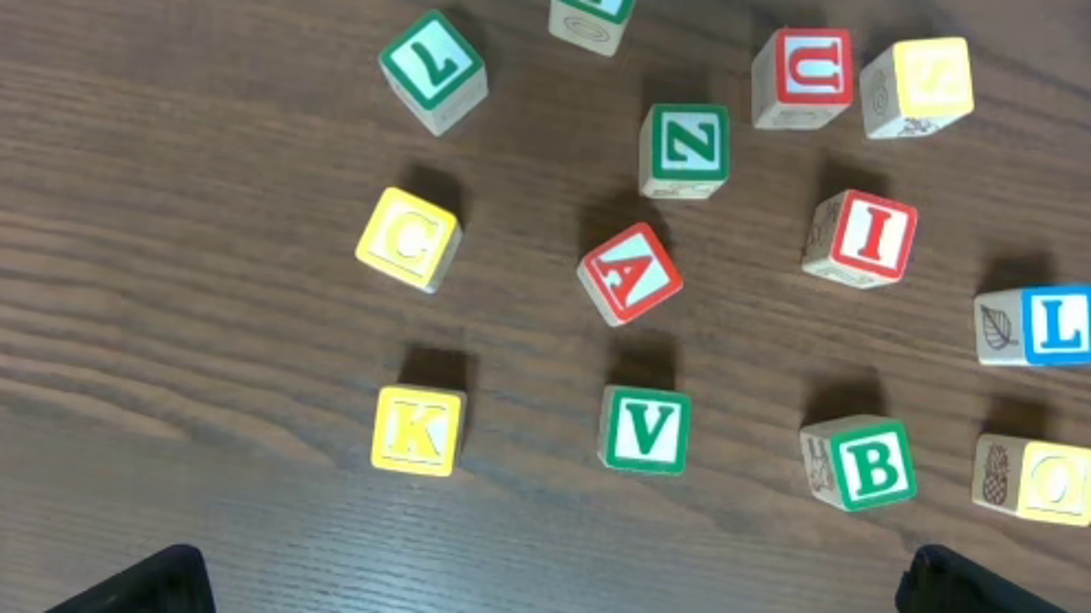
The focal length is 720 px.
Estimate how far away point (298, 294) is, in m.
0.294
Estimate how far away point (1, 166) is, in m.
0.291
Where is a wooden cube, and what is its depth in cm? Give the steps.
Location: (865, 223)
Endpoints: (848, 283), (873, 198)
Size in pixels = sqrt((873 - 848)**2 + (283 - 198)**2) = 89 px
Real size ~ 3.4 cm
Distance = focal length * real size / size in pixels = 720 * 3.4 / 89 = 27.5 cm
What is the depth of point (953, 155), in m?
0.307
